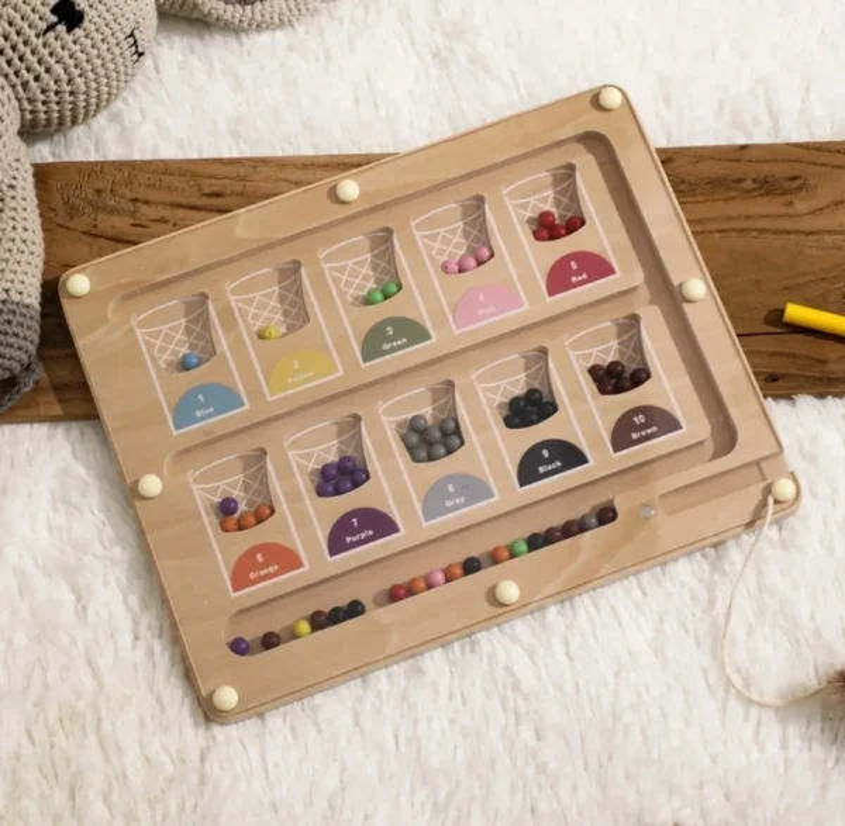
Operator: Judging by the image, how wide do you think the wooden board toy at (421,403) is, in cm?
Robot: 29.8 cm
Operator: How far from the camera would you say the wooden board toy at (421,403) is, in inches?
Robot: 30.7 in
